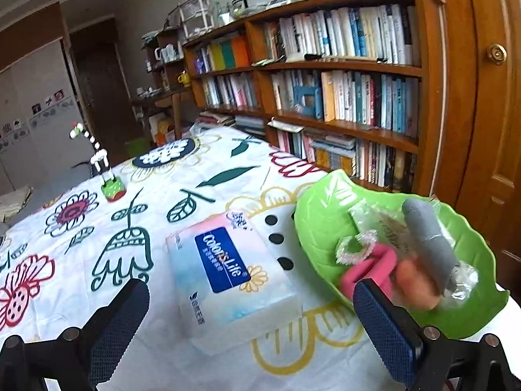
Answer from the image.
Query: If you tore the picture into two strips with a vertical tear separating the tissue pack from the orange soft ball, which strip would the tissue pack be on, the right or left strip?
Result: left
Query: To line the orange soft ball up horizontally with the tissue pack in the image, which way should it not slide, left or right?
Result: right
